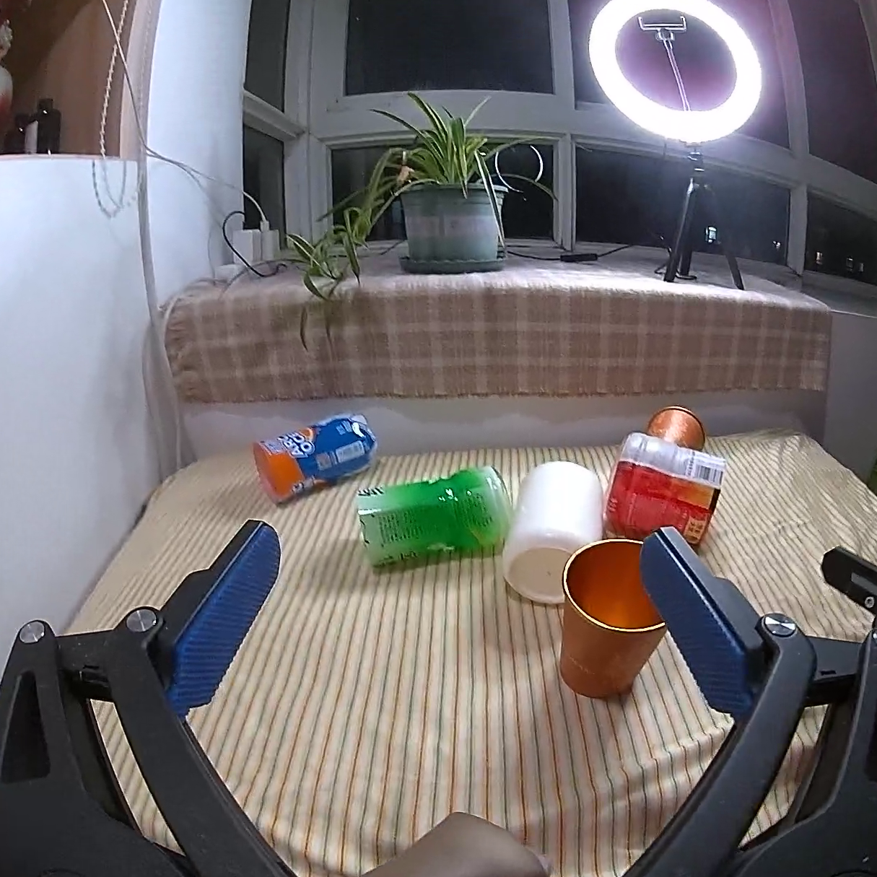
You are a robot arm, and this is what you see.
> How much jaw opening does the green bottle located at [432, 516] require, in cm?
about 5.9 cm
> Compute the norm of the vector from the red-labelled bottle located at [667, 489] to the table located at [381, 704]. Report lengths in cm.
about 26.6 cm
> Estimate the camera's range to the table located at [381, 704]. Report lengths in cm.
about 22.3 cm
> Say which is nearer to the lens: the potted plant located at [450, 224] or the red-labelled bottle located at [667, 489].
the red-labelled bottle
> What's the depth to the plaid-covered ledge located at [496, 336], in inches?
about 19.3 in
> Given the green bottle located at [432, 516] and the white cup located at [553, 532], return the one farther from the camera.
the green bottle
